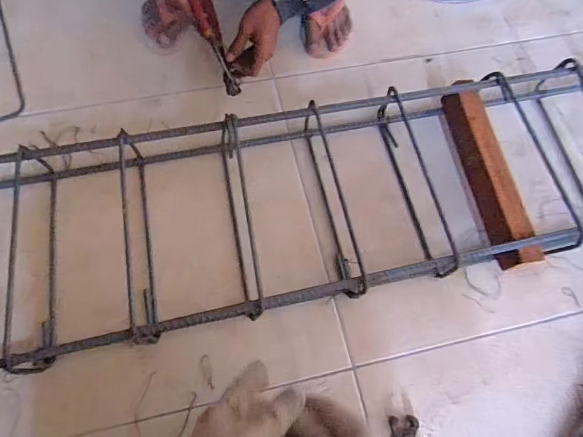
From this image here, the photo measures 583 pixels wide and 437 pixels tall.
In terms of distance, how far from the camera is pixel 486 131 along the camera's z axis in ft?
1.928

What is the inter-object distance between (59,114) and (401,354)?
2.082 ft

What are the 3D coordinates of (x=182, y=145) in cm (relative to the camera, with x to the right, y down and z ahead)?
(-17.1, -11.5, 60.0)

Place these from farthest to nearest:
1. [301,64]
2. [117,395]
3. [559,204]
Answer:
[301,64], [559,204], [117,395]

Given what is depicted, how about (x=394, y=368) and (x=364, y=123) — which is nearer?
(x=394, y=368)

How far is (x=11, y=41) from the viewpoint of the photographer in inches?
25.41

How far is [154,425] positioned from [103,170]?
1.176 ft

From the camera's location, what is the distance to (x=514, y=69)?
708 mm

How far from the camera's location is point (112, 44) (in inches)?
26.94

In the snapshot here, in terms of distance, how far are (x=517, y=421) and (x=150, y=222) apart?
556 millimetres

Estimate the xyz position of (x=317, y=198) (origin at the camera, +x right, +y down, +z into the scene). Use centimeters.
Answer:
(3.9, -3.1, 61.8)

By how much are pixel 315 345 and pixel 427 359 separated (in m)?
0.153

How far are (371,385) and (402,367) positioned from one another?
0.050 m

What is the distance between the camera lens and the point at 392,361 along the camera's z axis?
0.554m

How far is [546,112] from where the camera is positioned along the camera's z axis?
2.265 feet

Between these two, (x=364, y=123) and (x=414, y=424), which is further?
(x=364, y=123)

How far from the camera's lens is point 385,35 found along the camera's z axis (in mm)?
725

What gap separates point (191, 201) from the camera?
0.591 metres

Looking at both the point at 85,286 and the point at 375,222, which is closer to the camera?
the point at 85,286

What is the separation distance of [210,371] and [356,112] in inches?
17.73

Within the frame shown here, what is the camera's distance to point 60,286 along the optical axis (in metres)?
0.529

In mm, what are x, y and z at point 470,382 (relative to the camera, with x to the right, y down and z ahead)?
(235, 217, 554)

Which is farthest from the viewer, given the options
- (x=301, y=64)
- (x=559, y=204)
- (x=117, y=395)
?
(x=301, y=64)
